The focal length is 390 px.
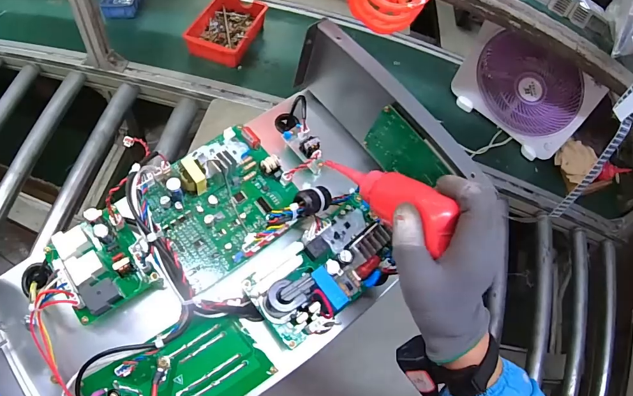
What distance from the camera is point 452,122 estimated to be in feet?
3.028

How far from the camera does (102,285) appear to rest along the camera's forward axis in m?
0.308

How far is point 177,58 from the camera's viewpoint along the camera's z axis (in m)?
0.820

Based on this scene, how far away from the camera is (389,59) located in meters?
0.960

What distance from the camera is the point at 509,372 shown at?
0.325m

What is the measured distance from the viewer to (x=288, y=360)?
36.3 cm

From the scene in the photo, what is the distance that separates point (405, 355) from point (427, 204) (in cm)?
15.9

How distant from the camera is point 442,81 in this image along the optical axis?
941mm

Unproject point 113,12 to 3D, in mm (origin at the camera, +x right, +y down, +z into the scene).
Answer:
(-493, -480, 818)

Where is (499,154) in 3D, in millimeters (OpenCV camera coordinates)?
(460, -97, 892)

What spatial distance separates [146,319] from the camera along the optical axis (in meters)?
0.352

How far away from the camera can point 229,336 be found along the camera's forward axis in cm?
35.6

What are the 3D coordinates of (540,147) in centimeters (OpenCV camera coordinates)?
(60.1, -11.7, 90.5)
